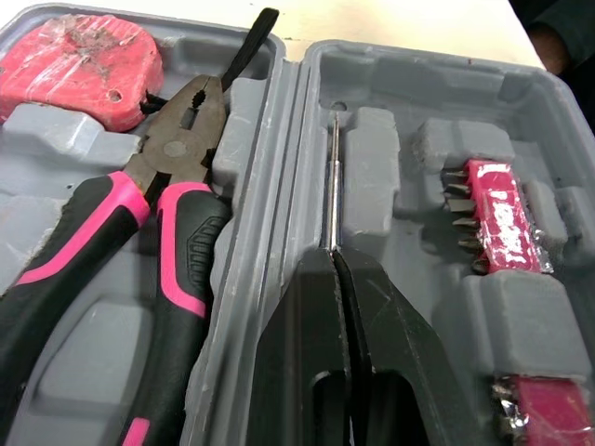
21cm — is the spot at pixel 102,229 closer than that to the camera?
yes
Find the depth of the spot at pixel 105,47. Give it in cm.
14.3cm
Give the depth of the spot at pixel 278,131 relative to the camera. Give it in cm.
12.3cm
Tell me how far into the scene the spot at pixel 454,80 sits, measured from the camera. Give it in cm.
15.5cm
How far is the spot at pixel 478,208 from me, looking through this camera? Give it in cm.
11.7cm
Kindly provide the distance between the spot at pixel 105,47 and the spot at pixel 102,229. Give it in cm.
8.6cm
Camera-wise, the spot at pixel 221,201 or the spot at pixel 148,388, which is closer?
the spot at pixel 148,388
Can you estimate how far the spot at pixel 278,131 is from the spot at pixel 454,80? Give it in cm.
8.6cm
